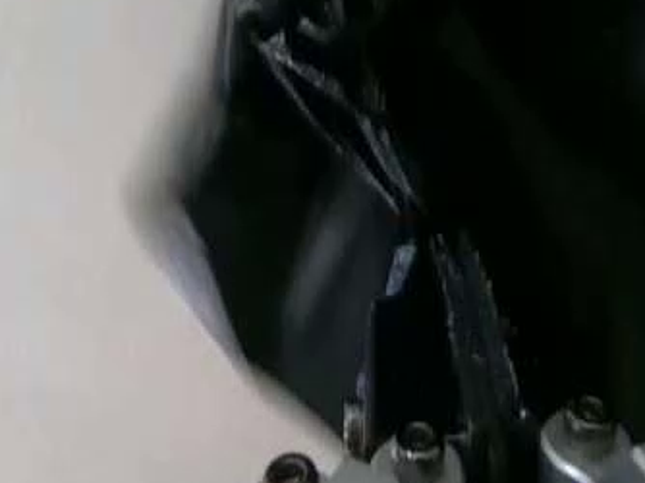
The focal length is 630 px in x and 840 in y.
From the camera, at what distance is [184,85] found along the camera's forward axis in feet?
0.770

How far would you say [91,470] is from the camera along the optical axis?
1.270ft

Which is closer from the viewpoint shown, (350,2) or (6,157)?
(350,2)

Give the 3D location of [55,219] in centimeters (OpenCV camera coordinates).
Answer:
(-11.7, -0.7, 28.9)

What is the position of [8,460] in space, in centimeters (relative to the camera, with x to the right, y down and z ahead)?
(-19.8, 10.5, 41.2)

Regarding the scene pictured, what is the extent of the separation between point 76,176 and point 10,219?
0.048 meters

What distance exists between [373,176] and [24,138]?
0.589ft

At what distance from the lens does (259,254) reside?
171mm

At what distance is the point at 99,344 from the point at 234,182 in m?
0.186

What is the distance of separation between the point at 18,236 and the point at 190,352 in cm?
8.7

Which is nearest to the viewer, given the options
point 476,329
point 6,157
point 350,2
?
point 476,329

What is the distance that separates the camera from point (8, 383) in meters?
0.367

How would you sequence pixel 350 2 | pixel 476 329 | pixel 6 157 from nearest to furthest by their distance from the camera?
1. pixel 476 329
2. pixel 350 2
3. pixel 6 157

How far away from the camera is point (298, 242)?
16.9 centimetres

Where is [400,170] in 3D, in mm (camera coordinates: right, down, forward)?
(19, -12, 148)

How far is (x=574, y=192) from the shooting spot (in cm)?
16.1

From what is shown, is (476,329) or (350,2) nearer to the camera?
(476,329)

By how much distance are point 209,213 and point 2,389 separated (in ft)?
0.859

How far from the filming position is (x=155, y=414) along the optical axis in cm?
33.9

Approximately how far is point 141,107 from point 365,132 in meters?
0.123

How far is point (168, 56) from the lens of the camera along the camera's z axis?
0.755 feet

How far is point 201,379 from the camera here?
12.35 inches

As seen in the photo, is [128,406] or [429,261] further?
[128,406]
